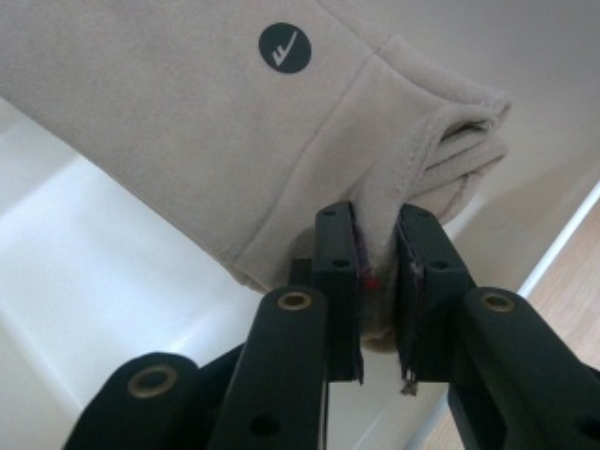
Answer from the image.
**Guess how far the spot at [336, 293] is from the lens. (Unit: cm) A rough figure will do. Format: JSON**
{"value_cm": 8}

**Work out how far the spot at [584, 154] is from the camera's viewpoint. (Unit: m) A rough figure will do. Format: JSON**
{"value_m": 0.21}

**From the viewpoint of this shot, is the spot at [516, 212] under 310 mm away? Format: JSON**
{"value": true}

